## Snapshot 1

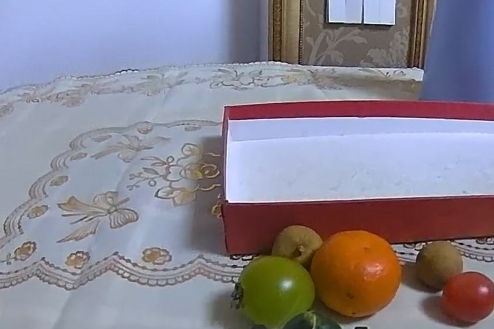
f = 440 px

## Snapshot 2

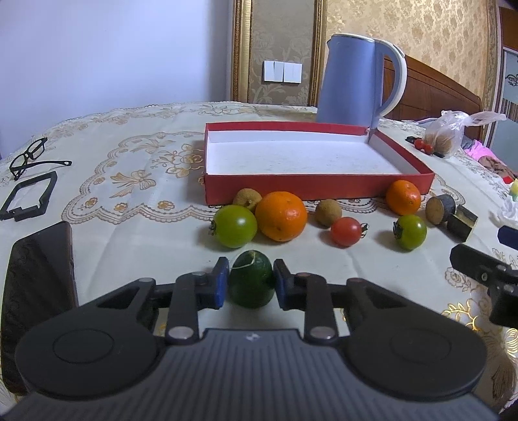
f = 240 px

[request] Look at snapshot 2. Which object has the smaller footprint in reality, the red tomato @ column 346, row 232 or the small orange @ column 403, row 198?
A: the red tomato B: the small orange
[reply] A
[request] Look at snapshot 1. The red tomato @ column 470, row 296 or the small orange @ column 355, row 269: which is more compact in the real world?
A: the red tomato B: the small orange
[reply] A
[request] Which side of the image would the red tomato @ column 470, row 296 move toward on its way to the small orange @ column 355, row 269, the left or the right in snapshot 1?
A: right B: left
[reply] B
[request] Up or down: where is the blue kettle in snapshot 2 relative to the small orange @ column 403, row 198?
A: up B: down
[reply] A
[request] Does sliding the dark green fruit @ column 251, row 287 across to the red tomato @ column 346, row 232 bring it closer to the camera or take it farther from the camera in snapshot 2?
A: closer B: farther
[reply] B
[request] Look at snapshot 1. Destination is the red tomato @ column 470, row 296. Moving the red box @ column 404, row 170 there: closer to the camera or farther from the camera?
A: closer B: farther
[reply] A
